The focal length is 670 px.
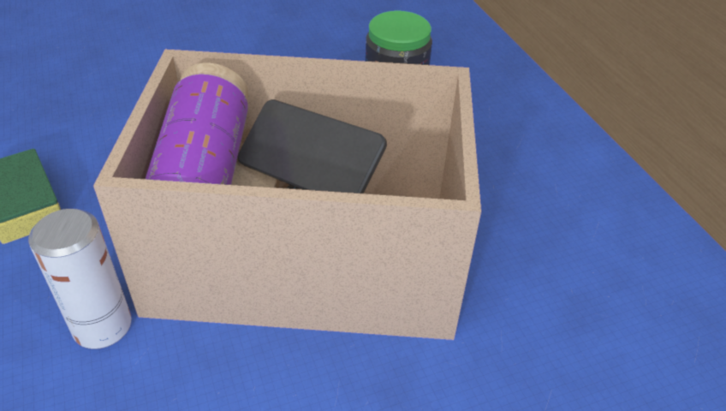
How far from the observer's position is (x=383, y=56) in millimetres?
837

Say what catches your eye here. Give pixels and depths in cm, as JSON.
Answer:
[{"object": "jar", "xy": [202, 128], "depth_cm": 56.9}, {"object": "phone", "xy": [312, 150], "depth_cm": 60.0}]

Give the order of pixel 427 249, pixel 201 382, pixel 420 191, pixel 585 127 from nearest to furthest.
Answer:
pixel 427 249
pixel 201 382
pixel 420 191
pixel 585 127

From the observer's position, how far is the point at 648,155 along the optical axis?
90.29 inches

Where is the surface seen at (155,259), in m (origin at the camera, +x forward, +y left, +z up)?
(0.578, 0.179, -0.047)

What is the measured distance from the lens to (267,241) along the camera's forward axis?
0.55m

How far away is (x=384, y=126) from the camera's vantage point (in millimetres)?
698

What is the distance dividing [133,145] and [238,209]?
11.8cm

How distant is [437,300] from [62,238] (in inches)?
12.38

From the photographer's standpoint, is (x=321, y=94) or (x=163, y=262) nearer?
(x=163, y=262)

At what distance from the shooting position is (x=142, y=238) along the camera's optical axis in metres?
0.56

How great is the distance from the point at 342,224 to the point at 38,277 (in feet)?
1.12

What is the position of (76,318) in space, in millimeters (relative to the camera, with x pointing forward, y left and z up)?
(576, 246, -97)

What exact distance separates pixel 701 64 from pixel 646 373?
8.173ft

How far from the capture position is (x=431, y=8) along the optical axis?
1.09 meters

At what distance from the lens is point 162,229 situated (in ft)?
1.81

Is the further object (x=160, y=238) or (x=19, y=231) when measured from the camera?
(x=19, y=231)

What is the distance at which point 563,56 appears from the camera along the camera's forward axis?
2.73 meters
